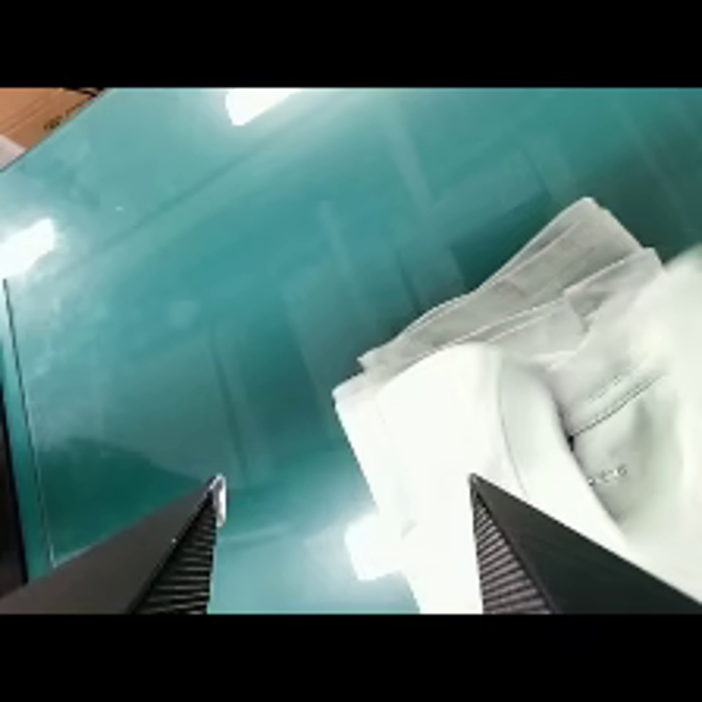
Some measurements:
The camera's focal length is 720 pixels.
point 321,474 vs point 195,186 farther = Point 195,186
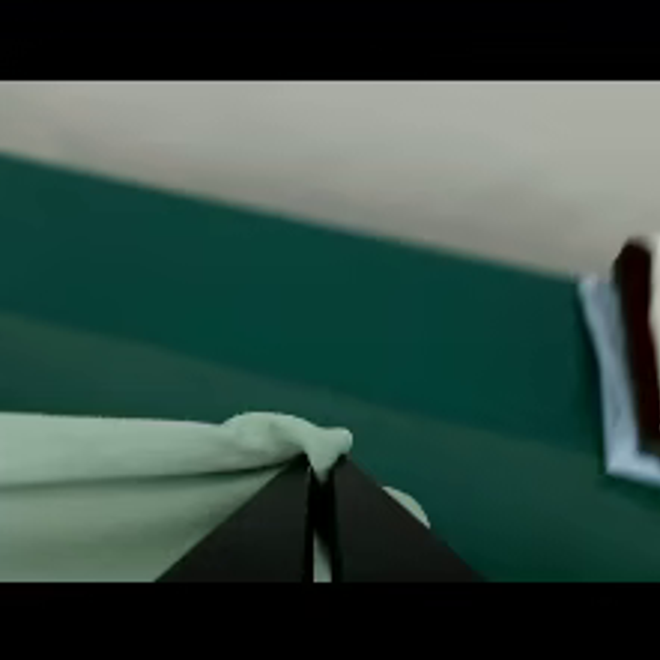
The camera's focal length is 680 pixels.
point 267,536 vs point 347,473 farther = Point 347,473
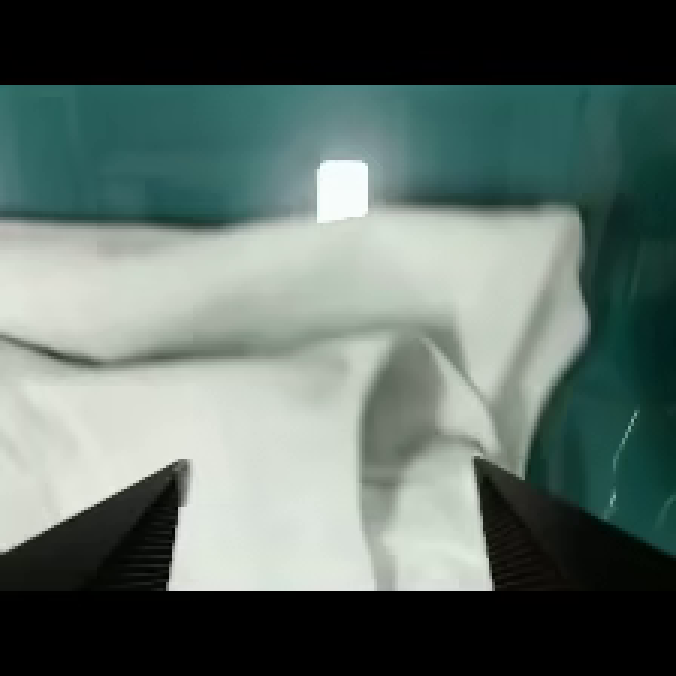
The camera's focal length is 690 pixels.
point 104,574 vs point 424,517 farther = Point 424,517
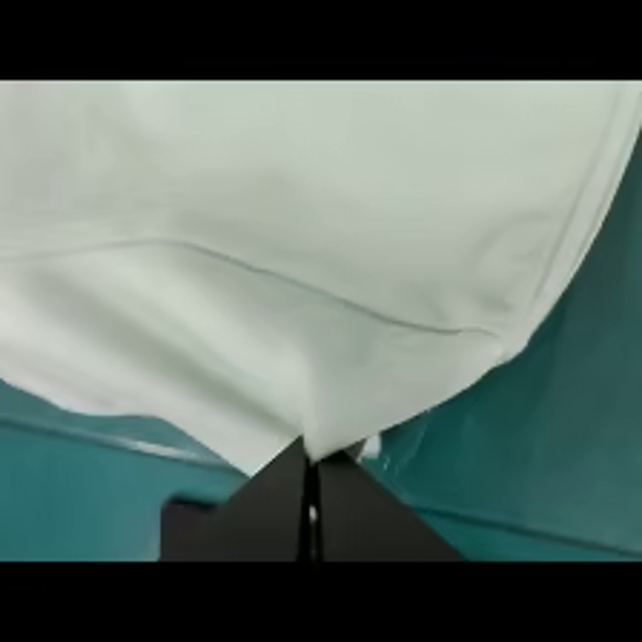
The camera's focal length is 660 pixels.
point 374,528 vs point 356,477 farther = Point 356,477
